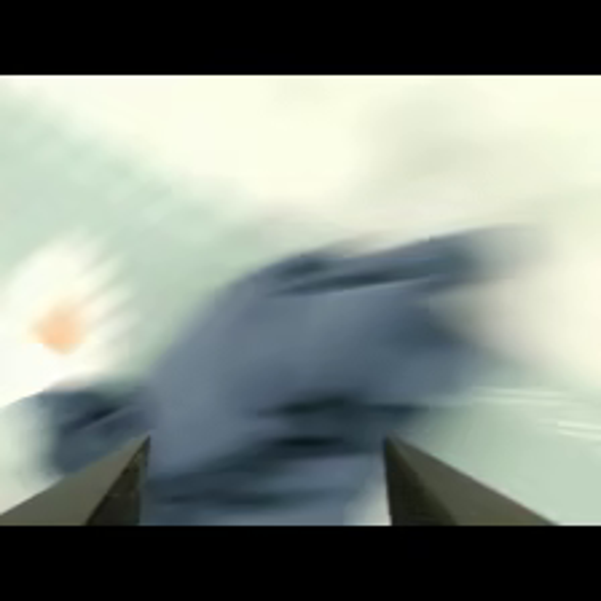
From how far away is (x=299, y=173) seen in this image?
1.112 ft

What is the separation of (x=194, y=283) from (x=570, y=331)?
21.1 centimetres

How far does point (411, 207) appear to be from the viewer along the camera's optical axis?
0.311m

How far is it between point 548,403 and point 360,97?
17.8 cm

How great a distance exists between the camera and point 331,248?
336mm

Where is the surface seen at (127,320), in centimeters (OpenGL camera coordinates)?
(-9.0, 0.9, -41.3)

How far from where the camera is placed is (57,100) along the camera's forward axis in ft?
1.372

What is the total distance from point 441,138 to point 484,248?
0.188 ft

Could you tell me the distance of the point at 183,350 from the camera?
39.3 cm

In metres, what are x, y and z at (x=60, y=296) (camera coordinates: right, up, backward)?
(-0.145, 0.027, -0.444)

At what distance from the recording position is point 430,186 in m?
0.305

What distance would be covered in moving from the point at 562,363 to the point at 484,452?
0.059 m

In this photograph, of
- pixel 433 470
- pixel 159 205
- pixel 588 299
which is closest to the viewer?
pixel 433 470

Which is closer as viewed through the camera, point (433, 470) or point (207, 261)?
point (433, 470)

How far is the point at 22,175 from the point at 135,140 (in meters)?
0.109

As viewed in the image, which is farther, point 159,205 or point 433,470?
point 159,205

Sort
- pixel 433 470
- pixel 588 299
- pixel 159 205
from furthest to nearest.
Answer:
pixel 159 205, pixel 588 299, pixel 433 470

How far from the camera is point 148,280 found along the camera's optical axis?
0.401 meters

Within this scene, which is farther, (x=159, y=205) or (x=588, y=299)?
(x=159, y=205)

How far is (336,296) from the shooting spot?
33.7cm

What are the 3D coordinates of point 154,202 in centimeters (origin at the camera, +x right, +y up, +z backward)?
(-6.8, 8.3, -39.0)

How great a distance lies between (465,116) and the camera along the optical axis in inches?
11.43

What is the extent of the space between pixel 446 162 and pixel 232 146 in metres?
0.124
